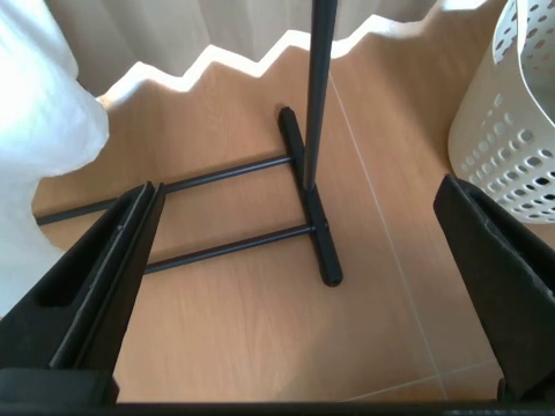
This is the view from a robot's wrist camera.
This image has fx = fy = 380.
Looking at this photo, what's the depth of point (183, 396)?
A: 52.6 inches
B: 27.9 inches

B

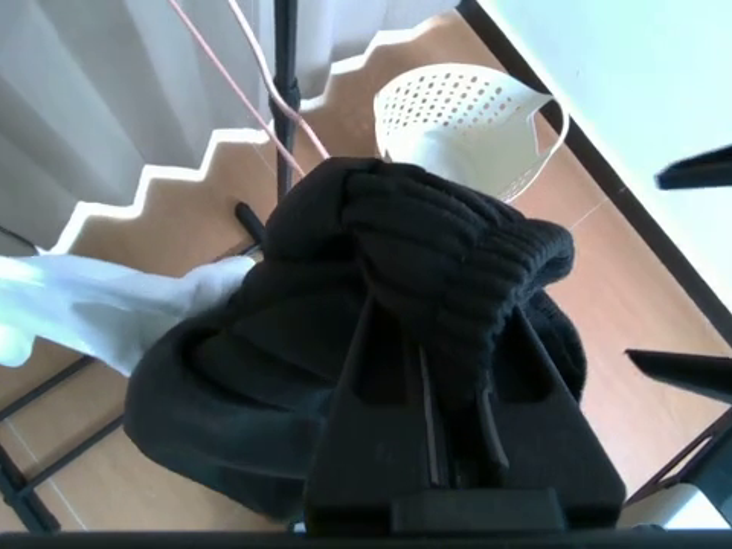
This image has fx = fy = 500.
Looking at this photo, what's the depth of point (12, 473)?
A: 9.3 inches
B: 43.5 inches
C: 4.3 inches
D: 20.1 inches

B

